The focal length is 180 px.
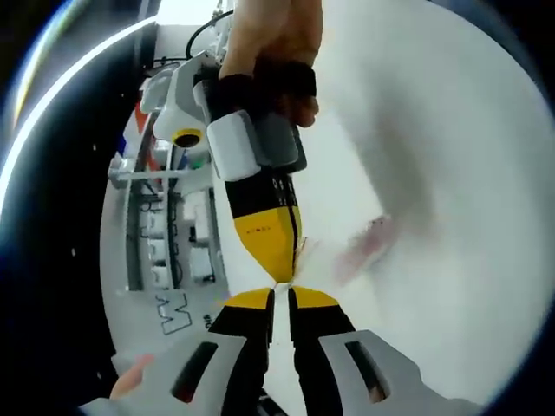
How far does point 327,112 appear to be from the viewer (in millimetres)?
223

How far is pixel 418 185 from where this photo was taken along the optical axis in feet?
0.42

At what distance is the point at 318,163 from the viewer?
0.25 meters

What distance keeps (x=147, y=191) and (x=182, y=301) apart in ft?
5.91

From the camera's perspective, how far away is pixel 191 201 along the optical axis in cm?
226.0

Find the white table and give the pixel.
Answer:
[451, 173]

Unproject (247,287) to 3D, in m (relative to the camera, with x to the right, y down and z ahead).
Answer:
(-0.123, 0.292, 0.622)

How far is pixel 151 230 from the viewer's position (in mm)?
1874

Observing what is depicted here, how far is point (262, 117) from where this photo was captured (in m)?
0.10

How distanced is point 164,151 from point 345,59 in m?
2.98

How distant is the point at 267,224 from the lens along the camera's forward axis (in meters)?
0.10

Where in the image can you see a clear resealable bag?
[363,248]

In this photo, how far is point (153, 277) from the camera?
1.70 m

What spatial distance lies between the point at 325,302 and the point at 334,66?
0.910 feet

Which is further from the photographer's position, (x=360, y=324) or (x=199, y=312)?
(x=199, y=312)

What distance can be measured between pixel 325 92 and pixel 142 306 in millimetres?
2991

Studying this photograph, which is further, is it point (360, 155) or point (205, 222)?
point (205, 222)

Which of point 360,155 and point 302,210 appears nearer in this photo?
point 360,155

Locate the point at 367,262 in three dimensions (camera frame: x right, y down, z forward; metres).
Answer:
(0.097, 0.061, 0.185)
